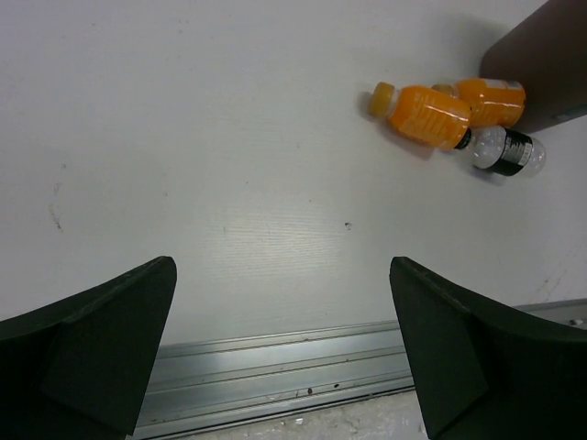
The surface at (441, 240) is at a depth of 46.8 centimetres.
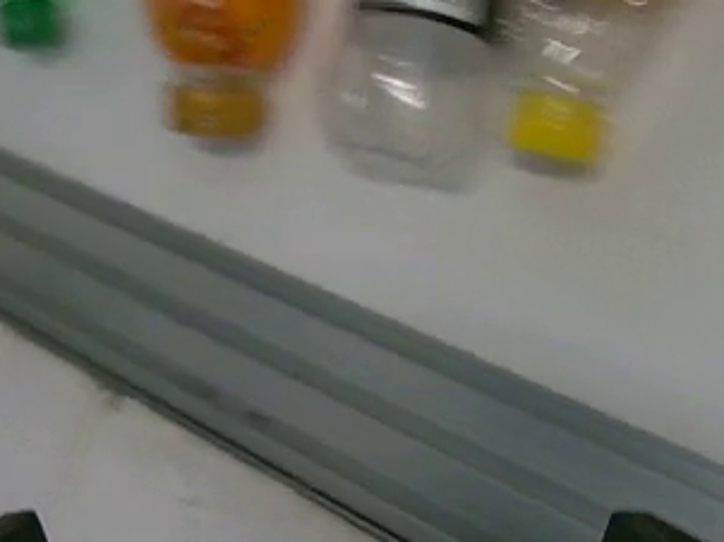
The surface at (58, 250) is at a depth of 47.3 centimetres.
